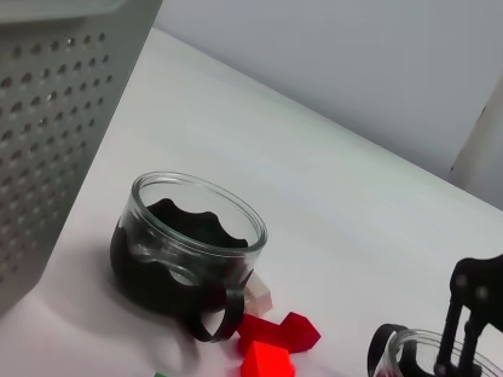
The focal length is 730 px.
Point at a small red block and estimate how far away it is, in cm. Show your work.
Location: (265, 358)
Opposite edges: (244, 360), (289, 360)
Apparent size = 289 − 244 = 45 px
True size ≈ 2.2 cm
Distance from the camera = focal length × true size / apparent size = 730 × 2.2 / 45 = 35.7 cm
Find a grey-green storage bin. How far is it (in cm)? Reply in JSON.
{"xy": [25, 53], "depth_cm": 22.4}
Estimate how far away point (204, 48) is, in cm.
87.2
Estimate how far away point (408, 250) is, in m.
0.578
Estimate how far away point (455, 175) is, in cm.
84.2
